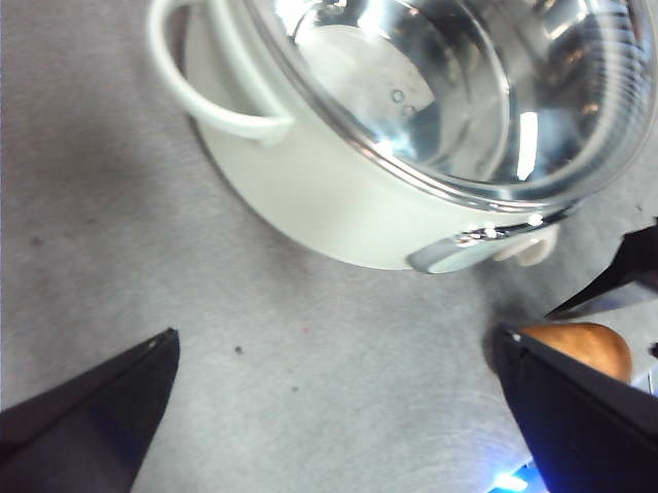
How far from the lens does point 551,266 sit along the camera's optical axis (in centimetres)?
38.6

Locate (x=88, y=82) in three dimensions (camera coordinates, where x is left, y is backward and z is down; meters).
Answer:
(0.153, -0.289, -0.102)

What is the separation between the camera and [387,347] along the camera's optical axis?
1.039 ft

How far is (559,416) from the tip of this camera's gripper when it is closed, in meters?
0.058

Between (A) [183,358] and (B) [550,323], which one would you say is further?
(B) [550,323]

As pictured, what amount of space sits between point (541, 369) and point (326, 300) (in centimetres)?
21.0

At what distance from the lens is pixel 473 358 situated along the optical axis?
0.338 metres

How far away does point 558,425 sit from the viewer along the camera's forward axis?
102 millimetres

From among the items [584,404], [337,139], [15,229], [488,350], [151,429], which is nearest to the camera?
[584,404]

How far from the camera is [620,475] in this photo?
0.084m

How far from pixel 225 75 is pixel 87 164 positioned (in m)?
0.128

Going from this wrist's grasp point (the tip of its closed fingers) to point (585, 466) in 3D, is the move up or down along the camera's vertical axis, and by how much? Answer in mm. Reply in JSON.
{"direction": "down", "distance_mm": 17}

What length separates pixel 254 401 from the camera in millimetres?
278

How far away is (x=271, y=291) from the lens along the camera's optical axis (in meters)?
0.298

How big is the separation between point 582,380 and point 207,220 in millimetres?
242

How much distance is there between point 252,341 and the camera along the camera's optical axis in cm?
28.6

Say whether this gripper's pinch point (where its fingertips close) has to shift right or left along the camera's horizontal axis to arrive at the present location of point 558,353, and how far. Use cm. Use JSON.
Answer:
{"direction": "right", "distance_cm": 5.3}

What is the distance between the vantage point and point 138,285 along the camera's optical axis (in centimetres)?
27.1

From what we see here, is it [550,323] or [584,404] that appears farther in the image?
[550,323]

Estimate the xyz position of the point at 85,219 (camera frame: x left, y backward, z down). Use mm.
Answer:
(144, -270, -16)

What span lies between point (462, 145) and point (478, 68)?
59 mm

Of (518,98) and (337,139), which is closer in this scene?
(337,139)

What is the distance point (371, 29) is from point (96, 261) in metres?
0.253

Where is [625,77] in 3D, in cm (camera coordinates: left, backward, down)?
(-15.7, -25.4, -9.2)

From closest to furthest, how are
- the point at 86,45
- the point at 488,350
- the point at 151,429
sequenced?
1. the point at 151,429
2. the point at 86,45
3. the point at 488,350

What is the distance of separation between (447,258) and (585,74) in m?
0.144

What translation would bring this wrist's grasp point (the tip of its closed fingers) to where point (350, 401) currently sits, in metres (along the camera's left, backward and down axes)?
(-0.009, -0.166, 0.072)
